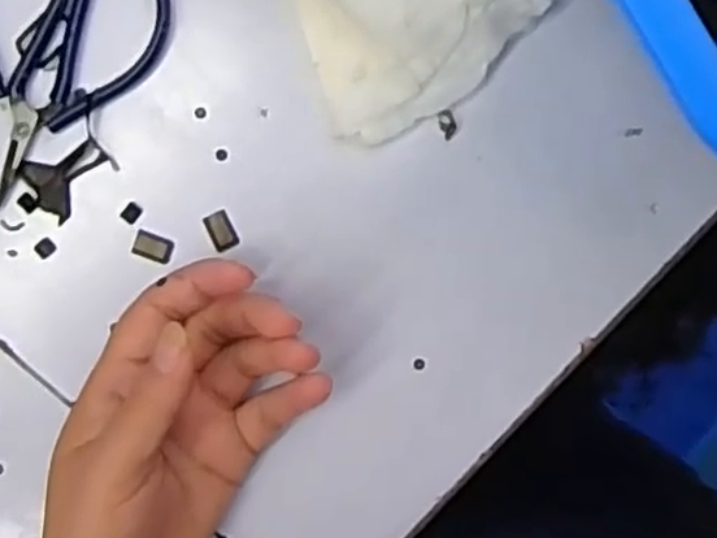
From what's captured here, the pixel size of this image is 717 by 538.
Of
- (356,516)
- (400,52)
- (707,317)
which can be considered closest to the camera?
(400,52)

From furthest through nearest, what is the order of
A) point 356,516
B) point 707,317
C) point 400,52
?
1. point 707,317
2. point 356,516
3. point 400,52

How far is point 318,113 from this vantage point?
14.58 inches

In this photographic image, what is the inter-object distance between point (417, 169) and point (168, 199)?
4.23 inches

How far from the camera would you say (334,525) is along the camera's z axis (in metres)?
0.392

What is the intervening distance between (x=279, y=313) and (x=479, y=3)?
5.74 inches

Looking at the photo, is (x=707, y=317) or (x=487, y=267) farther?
(x=707, y=317)

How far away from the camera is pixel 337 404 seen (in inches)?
15.21

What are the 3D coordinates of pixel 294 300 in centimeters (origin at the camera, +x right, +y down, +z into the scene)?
(-2.8, 1.4, 37.9)

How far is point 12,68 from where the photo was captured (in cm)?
36.3

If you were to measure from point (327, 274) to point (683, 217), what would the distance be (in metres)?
0.157

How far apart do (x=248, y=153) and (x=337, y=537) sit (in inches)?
6.85

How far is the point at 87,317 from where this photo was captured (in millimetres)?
377

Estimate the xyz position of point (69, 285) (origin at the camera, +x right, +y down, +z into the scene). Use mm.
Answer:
(-124, 7, 377)

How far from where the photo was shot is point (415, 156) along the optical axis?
37.5 cm

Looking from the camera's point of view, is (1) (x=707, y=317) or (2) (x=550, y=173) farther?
(1) (x=707, y=317)

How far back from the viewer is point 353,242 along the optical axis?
0.378m

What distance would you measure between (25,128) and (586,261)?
24.6 cm

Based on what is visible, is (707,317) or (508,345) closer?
(508,345)

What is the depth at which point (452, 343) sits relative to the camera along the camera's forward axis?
1.264ft

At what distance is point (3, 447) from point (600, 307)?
0.269 metres

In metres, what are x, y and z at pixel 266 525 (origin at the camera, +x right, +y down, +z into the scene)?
(-0.041, 0.114, 0.390)

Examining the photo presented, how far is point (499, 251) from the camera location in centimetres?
38.3
